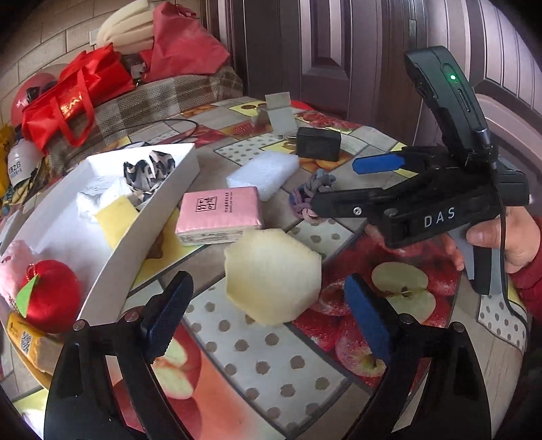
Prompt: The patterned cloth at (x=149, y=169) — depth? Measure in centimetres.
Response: ~18.7 cm.

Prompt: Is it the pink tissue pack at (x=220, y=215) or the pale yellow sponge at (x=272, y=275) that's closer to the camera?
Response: The pale yellow sponge.

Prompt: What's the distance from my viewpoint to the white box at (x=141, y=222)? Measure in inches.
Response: ~6.0 in.

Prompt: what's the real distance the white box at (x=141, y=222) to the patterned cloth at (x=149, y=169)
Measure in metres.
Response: ~0.069 m.

